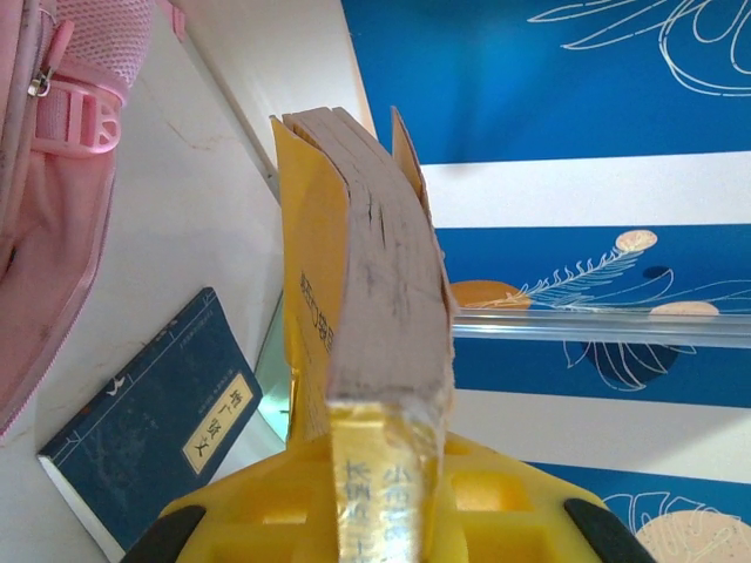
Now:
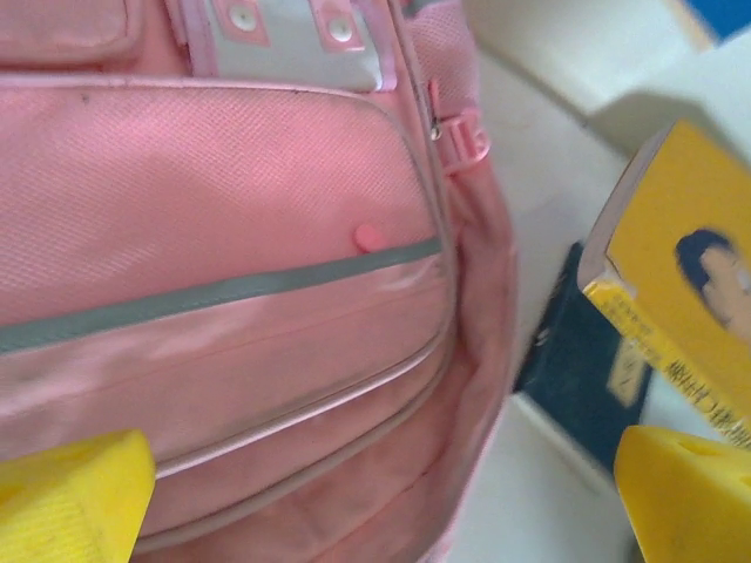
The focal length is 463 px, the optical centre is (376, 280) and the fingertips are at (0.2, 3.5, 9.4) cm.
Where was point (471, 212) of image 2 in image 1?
[53, 212]
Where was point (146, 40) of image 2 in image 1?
out of view
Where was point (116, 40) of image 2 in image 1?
out of view
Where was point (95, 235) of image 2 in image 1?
out of view
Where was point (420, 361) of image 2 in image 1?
out of view
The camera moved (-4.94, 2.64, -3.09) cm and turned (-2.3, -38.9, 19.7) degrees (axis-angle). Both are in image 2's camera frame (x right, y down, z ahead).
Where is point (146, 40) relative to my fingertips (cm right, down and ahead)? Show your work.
Match in image 1: out of view, so can't triangulate
Estimated depth ~ 19.3 cm
Right of the camera ~ -9.7 cm
Down from the camera ~ -10.2 cm
From the fingertips = (right, down, depth) - fingertips = (-9.7, -10.2, 19.3) - (0.2, 3.5, 9.4) = (-9.9, -13.7, 9.9) cm
Would the fingertips close on that exact spot? no
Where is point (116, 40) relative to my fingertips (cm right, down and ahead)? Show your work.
Match in image 1: out of view, so can't triangulate
Estimated depth ~ 18.3 cm
Right of the camera ~ -10.4 cm
Down from the camera ~ -9.6 cm
From the fingertips = (right, down, depth) - fingertips = (-10.4, -9.6, 18.3) - (0.2, 3.5, 9.4) = (-10.6, -13.1, 8.9) cm
Would the fingertips close on that exact spot? no
